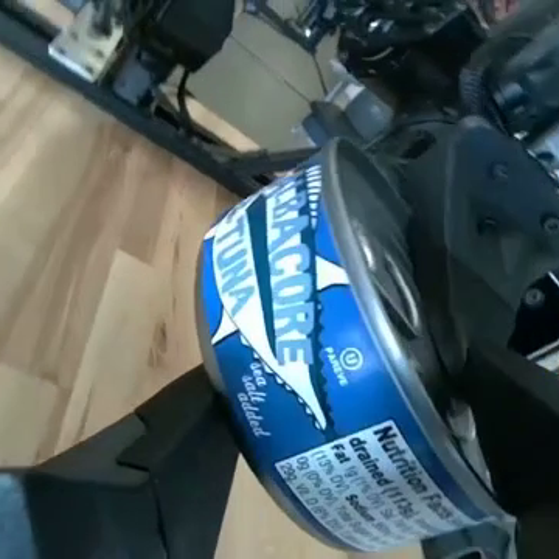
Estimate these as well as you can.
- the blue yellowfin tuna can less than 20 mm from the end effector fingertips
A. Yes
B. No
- B. No
